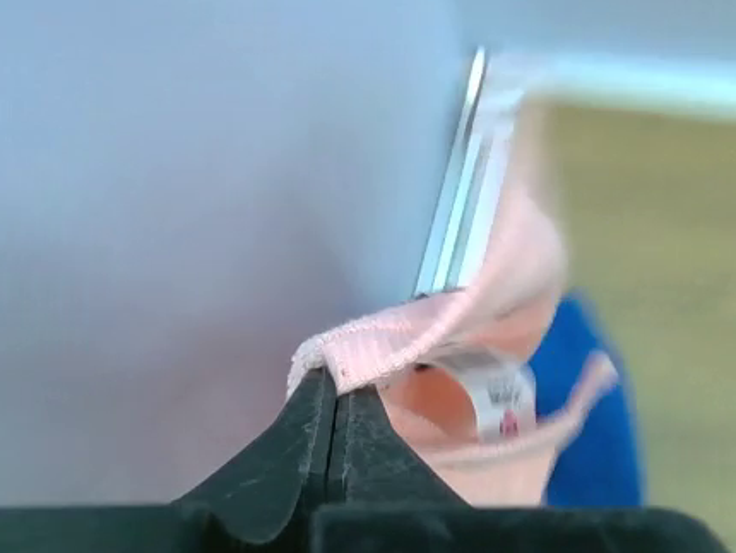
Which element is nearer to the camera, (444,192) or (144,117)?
(144,117)

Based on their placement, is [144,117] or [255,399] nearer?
[144,117]

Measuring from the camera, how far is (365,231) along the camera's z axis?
42.9 cm

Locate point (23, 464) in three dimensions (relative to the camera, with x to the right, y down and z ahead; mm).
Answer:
(-105, 57, 200)

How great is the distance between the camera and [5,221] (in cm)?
17.9

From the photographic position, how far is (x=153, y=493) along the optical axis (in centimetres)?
26.6

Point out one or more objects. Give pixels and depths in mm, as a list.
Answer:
- hem (389, 341): 149 mm
- blue towel (594, 428): 449 mm

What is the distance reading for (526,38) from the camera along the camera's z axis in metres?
0.525

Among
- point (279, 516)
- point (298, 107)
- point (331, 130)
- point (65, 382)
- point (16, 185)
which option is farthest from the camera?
point (331, 130)

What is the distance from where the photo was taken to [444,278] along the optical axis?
0.551 meters

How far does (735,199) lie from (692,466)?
202 mm

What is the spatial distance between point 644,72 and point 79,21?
0.452 meters

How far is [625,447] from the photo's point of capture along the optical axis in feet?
1.449

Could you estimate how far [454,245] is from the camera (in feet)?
1.836

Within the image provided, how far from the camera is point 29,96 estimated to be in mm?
179

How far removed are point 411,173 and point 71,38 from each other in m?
0.324

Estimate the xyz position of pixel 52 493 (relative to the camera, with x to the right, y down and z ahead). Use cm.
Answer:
(-10.3, 7.1, 21.3)

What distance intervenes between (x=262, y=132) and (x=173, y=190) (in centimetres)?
6.3
